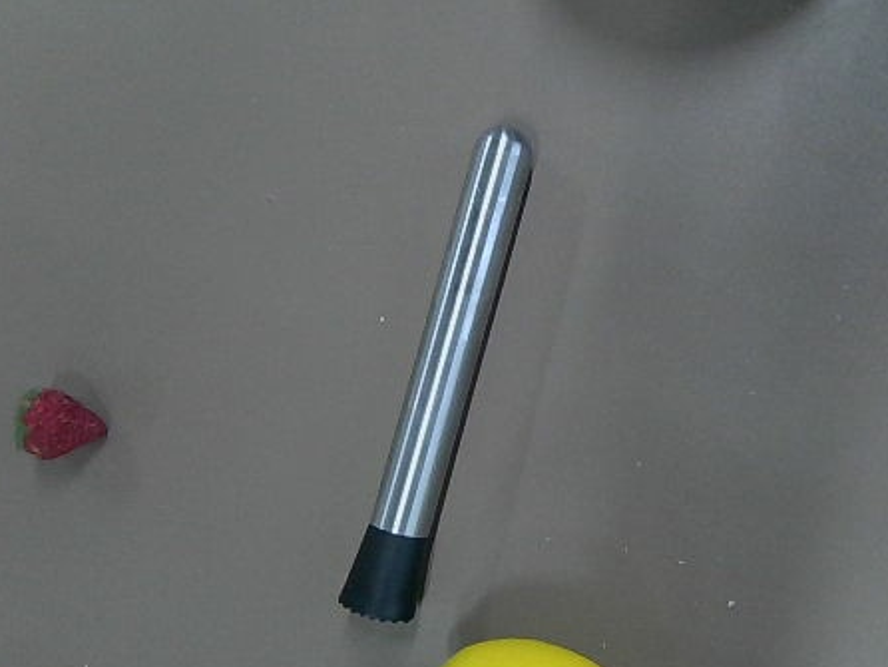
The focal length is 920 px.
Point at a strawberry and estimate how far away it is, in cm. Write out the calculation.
Position in the image: (54, 425)
Edge pixels: (41, 459), (73, 399)
Size in pixels = sqrt((73 - 41)^2 + (459 - 399)^2) = 68 px
Actual size ≈ 3.0 cm
Depth = focal length * actual size / size in pixels = 920 * 3.0 / 68 = 40.6 cm
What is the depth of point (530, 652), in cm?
34.4
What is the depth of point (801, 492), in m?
0.358
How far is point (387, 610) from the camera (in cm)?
37.2
